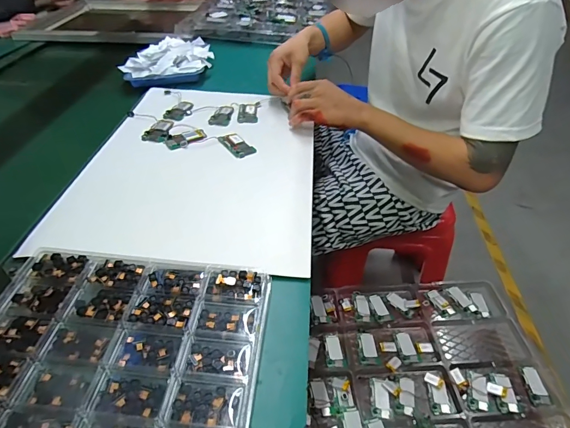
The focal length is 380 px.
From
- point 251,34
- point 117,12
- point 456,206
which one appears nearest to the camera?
point 251,34

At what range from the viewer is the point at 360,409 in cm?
66.1

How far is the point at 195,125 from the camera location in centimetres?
69.8

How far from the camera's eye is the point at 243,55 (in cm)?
96.6

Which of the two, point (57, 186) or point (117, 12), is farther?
point (117, 12)

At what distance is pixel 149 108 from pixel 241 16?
20.32 inches

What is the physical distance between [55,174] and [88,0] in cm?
106.0

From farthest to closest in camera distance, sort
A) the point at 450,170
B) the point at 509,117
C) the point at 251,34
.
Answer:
the point at 251,34
the point at 450,170
the point at 509,117

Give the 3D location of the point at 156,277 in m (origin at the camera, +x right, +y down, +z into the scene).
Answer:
(-0.140, 0.069, 0.414)

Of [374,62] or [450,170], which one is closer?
[450,170]

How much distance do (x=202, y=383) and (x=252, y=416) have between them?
0.053m

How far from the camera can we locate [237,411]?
0.326m

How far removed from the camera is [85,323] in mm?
374

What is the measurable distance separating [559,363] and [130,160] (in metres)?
1.391

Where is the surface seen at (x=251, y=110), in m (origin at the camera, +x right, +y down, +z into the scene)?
(-0.067, -0.204, 0.751)

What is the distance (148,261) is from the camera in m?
0.431

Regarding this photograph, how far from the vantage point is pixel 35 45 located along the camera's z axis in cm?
103.8

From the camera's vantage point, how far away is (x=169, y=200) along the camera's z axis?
55.9cm

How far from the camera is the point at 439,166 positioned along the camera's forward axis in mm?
638

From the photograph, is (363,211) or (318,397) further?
(363,211)

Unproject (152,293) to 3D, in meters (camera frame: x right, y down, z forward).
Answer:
(-0.139, 0.083, 0.398)

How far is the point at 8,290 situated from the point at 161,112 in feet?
1.418

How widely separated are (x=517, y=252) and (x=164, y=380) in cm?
145.0
